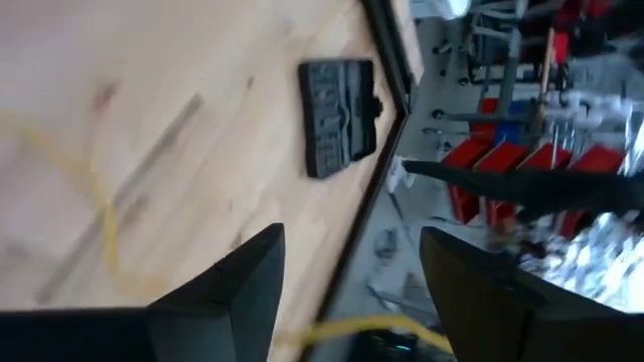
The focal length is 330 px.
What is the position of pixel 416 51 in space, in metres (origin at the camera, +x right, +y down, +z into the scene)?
(0.207, -0.294, 0.729)

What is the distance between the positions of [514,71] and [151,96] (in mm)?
3705

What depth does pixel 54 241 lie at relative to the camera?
0.22 meters

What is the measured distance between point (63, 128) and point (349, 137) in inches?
13.82

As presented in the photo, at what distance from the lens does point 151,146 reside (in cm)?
26.6

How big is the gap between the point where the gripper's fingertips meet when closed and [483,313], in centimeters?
4.6

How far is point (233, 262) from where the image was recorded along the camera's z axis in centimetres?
7.5

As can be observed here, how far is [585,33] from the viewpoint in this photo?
3.47 metres

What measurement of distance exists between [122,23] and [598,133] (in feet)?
11.44

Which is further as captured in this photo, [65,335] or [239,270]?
[239,270]

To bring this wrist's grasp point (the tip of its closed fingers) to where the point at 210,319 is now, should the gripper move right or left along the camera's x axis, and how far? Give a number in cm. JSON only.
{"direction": "left", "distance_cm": 2.8}

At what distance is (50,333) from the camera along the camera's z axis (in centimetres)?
3.5

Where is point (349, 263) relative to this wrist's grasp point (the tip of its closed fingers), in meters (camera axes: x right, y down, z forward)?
(0.033, 0.118, 0.438)

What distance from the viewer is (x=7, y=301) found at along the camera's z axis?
0.20 metres

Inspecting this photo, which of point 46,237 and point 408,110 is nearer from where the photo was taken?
point 46,237

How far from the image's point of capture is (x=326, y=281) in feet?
1.72

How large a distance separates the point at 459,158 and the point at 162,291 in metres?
3.05

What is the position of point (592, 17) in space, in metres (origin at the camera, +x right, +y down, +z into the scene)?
(2.789, -1.718, 3.367)

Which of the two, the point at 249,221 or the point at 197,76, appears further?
the point at 249,221

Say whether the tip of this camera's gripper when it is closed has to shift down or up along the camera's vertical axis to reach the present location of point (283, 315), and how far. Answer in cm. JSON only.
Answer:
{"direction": "down", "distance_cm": 16.0}

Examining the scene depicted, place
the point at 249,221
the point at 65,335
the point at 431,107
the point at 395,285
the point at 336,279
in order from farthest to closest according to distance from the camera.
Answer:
the point at 431,107 > the point at 395,285 > the point at 336,279 > the point at 249,221 > the point at 65,335

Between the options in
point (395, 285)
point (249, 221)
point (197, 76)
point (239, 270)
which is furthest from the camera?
point (395, 285)

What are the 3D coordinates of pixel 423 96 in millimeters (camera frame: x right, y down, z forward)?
(937, -819, 3077)

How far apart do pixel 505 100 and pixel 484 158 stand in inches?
29.30

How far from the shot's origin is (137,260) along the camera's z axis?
26.7 centimetres

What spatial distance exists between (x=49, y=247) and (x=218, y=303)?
0.23 metres

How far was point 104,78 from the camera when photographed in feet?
0.76
